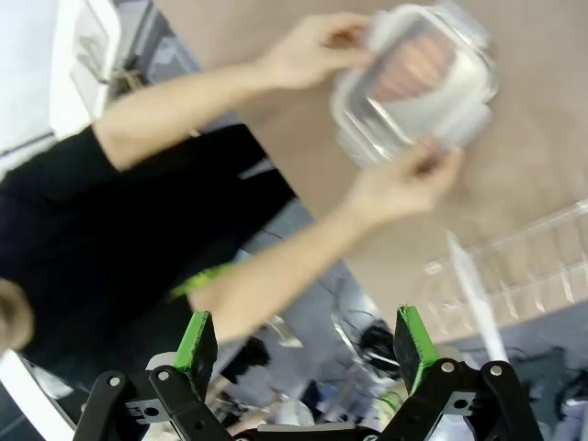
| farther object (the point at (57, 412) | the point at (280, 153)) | point at (57, 412) |
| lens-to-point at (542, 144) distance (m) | 0.328 |
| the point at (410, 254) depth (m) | 0.528 |
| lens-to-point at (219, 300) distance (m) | 0.427 |
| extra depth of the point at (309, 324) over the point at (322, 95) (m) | 1.890 |
